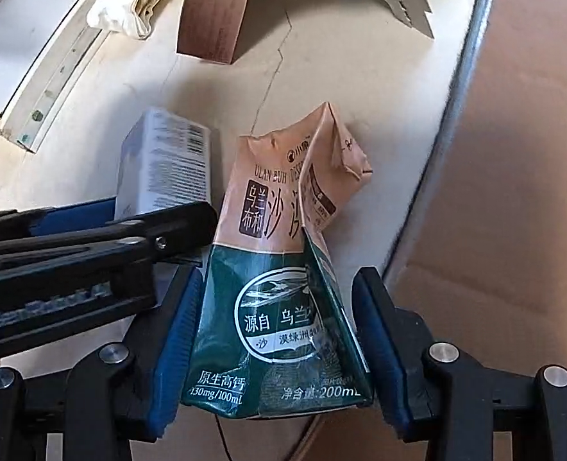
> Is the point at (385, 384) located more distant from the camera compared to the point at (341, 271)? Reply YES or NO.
NO
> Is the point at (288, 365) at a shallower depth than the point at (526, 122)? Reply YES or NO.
YES
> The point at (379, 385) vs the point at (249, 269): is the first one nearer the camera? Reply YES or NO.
YES
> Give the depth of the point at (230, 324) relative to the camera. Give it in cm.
9.7 centimetres
